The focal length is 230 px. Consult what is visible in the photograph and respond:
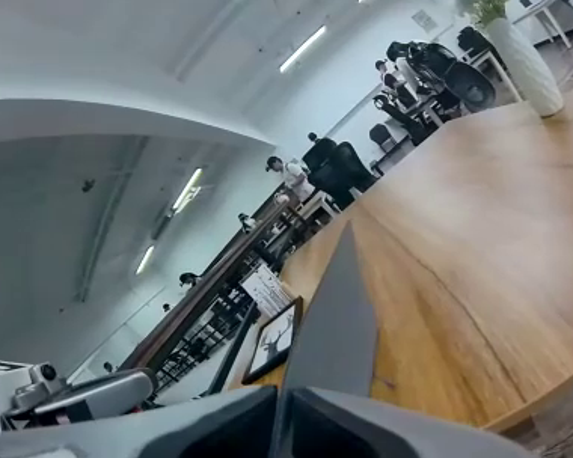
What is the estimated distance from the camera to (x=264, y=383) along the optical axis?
356mm

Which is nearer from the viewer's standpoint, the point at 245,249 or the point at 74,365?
the point at 245,249

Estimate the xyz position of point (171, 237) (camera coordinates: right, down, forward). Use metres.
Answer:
(-3.117, 0.145, 5.803)

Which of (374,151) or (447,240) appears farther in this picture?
(374,151)

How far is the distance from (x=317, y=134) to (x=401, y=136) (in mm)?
2091

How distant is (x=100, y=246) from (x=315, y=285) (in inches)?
218.95

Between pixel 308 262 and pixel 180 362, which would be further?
pixel 180 362

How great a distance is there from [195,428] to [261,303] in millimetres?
568

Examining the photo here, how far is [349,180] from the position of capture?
2.195 meters

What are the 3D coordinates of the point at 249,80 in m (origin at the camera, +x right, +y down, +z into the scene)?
(-0.785, -3.328, 4.779)

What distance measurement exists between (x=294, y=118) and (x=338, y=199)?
4109mm

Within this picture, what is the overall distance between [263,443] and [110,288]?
7.215 metres

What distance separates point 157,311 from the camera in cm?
528.6

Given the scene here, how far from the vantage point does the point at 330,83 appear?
17.324 ft

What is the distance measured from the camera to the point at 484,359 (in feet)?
0.440

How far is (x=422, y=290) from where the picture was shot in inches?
10.46

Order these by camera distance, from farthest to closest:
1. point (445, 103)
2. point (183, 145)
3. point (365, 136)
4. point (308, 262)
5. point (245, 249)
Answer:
1. point (365, 136)
2. point (183, 145)
3. point (445, 103)
4. point (245, 249)
5. point (308, 262)

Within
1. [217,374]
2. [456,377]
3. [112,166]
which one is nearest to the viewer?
[456,377]

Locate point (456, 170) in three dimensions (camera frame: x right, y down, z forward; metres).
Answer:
(0.383, -0.146, 0.460)

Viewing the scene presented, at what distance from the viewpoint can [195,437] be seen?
0.157 ft

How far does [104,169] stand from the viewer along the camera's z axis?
124.70 inches

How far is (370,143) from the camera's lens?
5533 mm

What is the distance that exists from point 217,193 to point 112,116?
4.633 metres
